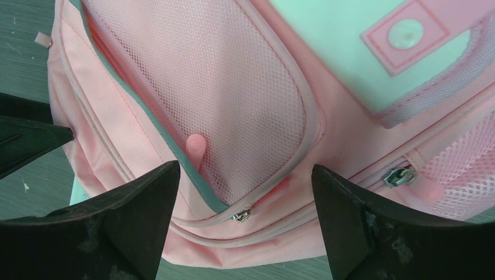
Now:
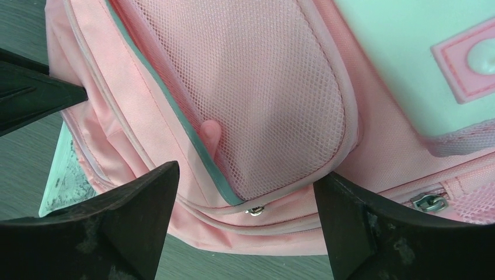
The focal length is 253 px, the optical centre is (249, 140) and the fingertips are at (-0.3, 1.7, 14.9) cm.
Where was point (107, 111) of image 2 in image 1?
[95, 146]
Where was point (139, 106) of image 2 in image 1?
[126, 132]
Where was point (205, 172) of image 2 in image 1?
[190, 183]
